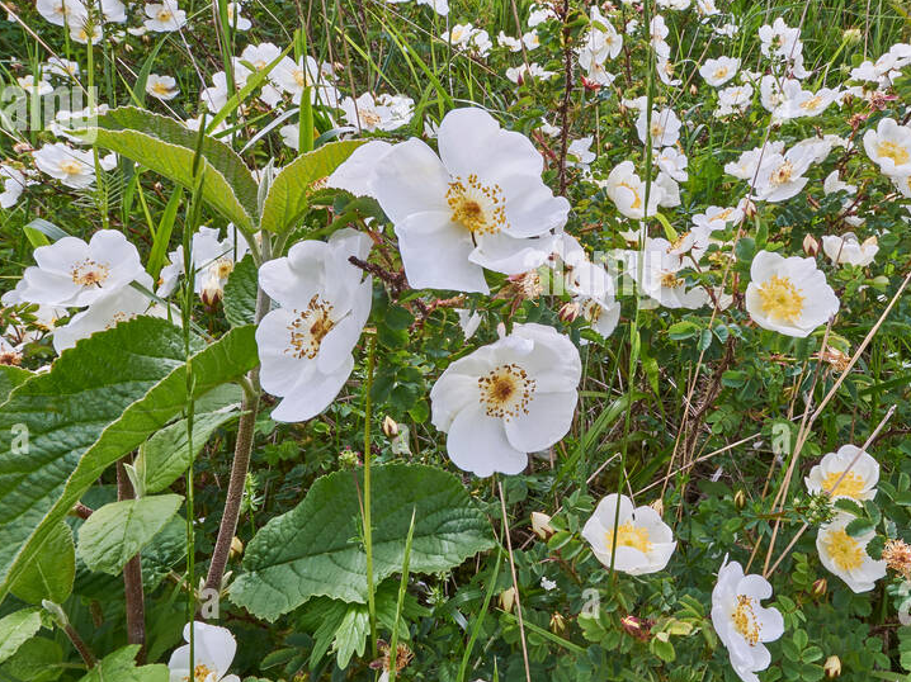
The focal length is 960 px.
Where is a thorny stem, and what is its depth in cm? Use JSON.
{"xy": [236, 473], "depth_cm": 24.4}
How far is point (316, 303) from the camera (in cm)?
22.2
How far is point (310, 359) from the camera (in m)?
0.220
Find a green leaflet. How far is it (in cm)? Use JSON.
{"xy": [76, 436], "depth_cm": 20.5}
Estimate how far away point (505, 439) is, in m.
0.249
